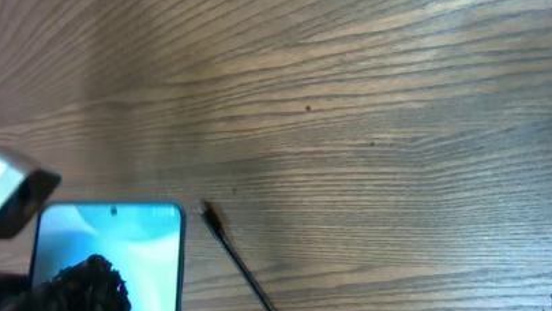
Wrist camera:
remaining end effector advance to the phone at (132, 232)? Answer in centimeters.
I'd say 12.0 centimeters.
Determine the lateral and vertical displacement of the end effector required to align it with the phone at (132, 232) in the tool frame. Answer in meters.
The gripper should go 0.114 meters to the left and 0.083 meters down.
